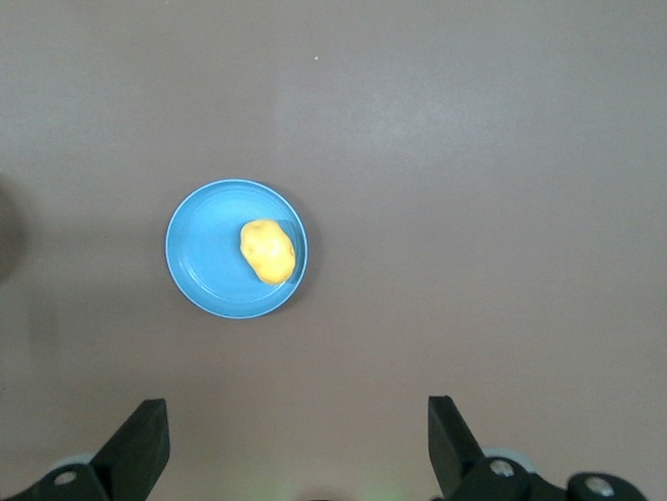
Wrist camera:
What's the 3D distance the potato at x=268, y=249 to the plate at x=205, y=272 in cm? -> 11.7 centimeters
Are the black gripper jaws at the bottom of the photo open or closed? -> Open
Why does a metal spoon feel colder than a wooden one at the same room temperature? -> Metal conducts heat away from your hand faster than wood does.
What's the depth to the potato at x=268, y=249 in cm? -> 59.0 centimeters
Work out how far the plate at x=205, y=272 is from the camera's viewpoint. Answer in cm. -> 64.1 centimeters
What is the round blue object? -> It is a shallow plate.
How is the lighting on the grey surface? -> It is soft and fairly dim, with a faint glare toward the upper right.
